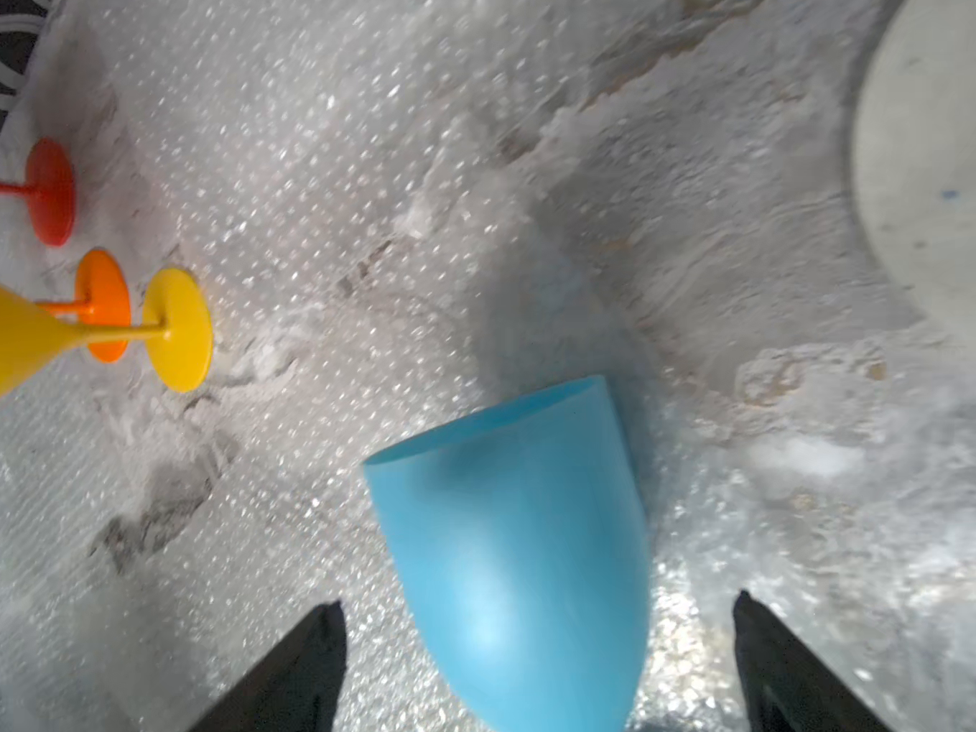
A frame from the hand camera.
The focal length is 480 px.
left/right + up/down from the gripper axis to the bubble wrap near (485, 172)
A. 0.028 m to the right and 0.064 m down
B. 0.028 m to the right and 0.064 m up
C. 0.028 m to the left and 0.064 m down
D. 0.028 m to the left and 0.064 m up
D.
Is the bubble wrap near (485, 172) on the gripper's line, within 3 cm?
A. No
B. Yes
A.
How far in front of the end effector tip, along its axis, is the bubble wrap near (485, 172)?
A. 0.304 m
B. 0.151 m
B.
